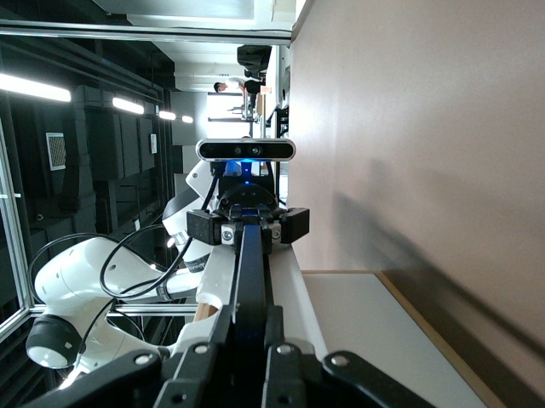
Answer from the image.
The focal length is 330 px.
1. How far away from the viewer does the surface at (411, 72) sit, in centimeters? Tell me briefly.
The surface at (411, 72) is at a depth of 33.1 cm.
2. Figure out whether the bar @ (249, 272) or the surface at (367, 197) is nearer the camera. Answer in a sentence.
Of the bar @ (249, 272) and the surface at (367, 197), the one nearer the lens is the bar @ (249, 272).
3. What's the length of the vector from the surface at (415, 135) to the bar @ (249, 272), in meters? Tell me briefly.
The surface at (415, 135) and the bar @ (249, 272) are 0.238 m apart.
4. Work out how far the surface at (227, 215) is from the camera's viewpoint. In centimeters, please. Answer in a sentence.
Seen from the camera, the surface at (227, 215) lies at a depth of 31.5 cm.
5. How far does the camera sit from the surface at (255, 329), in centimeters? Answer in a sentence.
The distance between the lens and the surface at (255, 329) is 13.8 cm.
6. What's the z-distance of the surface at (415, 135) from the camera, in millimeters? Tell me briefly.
The surface at (415, 135) sits 325 mm from the camera.
